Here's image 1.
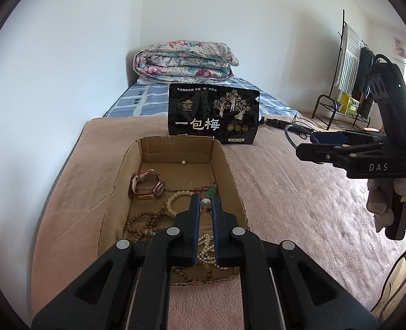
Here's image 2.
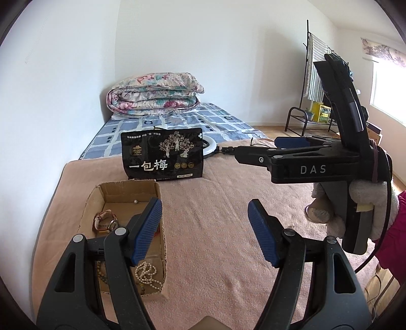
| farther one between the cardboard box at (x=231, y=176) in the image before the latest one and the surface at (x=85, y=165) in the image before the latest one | The surface at (x=85, y=165) in the image before the latest one |
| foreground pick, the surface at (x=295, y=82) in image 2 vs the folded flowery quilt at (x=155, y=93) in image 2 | The folded flowery quilt at (x=155, y=93) in image 2 |
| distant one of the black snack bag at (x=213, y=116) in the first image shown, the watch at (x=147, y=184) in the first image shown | The black snack bag |
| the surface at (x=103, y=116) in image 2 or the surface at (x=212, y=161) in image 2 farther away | The surface at (x=103, y=116) in image 2 |
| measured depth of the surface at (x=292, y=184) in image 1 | 32.8 centimeters |
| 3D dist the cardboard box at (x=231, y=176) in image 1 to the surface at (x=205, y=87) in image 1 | 24.0 centimeters |
